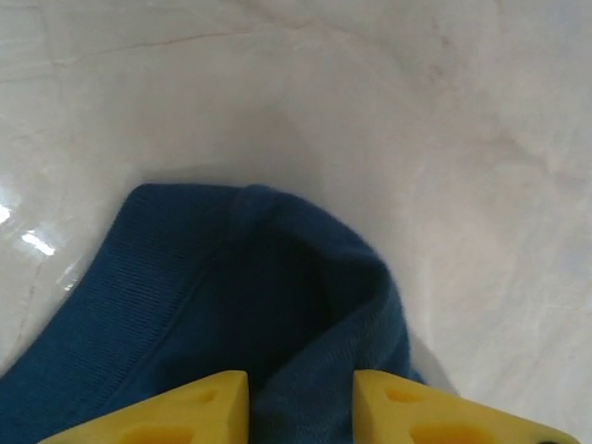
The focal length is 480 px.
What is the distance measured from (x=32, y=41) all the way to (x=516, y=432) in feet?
0.344

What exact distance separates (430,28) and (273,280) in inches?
2.60

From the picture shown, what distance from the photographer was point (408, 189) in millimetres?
119

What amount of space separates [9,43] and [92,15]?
0.054 feet

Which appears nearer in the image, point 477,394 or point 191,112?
point 191,112

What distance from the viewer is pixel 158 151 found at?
103 millimetres

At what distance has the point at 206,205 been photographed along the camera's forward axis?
10.6 centimetres

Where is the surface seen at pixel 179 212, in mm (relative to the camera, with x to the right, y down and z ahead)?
(-26, -2, 106)

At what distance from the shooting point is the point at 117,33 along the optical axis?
0.092 metres

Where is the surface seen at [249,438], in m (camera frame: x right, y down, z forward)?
(-0.009, 0.042, 0.094)

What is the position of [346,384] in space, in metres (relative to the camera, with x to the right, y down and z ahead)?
(0.010, 0.032, 0.097)

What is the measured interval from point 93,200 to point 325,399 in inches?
2.53

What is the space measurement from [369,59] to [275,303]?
0.194 ft

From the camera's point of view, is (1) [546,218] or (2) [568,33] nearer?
(2) [568,33]

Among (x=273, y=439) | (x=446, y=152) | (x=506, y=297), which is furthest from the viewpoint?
(x=506, y=297)

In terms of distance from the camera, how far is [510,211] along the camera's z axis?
128 mm

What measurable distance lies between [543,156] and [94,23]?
109mm

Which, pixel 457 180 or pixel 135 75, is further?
pixel 457 180

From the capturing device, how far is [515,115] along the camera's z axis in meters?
0.117

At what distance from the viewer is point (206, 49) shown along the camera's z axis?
9.7 cm

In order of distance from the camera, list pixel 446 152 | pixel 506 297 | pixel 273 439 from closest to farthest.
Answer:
pixel 273 439 < pixel 446 152 < pixel 506 297

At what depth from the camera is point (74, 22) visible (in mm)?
90

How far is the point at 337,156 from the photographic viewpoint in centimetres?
11.2
